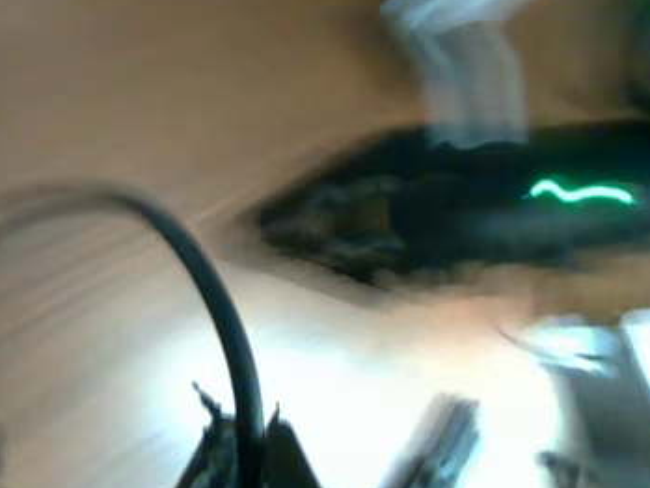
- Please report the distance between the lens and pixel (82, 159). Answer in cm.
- 40.8 centimetres
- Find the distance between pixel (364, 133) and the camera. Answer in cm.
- 68.0 centimetres
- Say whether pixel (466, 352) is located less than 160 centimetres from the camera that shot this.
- yes
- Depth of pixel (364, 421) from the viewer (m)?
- 0.587 metres
